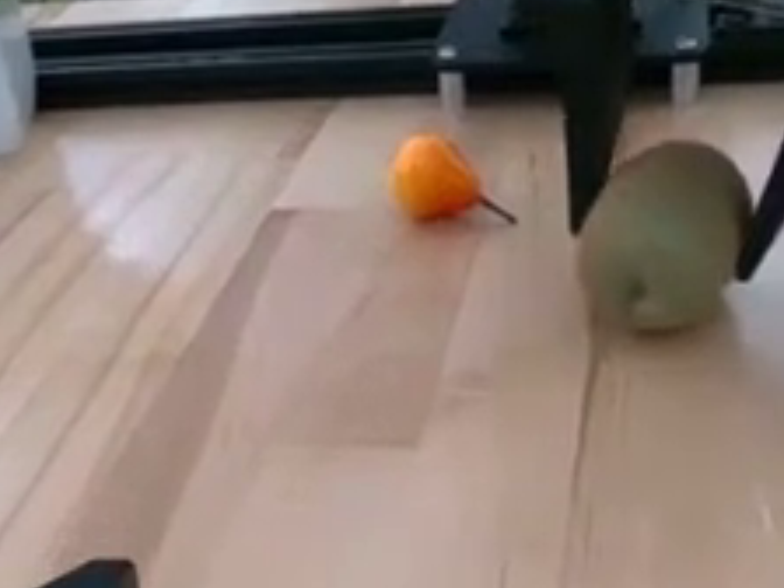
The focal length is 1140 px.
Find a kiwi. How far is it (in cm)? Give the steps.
Pixel: (670, 232)
Opposite edges: (665, 141), (665, 330)
Span in the image = 330 − 141 = 189 px
Real span ≈ 6.0 cm
Depth = focal length × real span ÷ span in the image = 1140 × 6.0 ÷ 189 = 36.2 cm
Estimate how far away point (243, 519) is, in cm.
32.4
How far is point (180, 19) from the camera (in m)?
0.664
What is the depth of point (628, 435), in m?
0.333
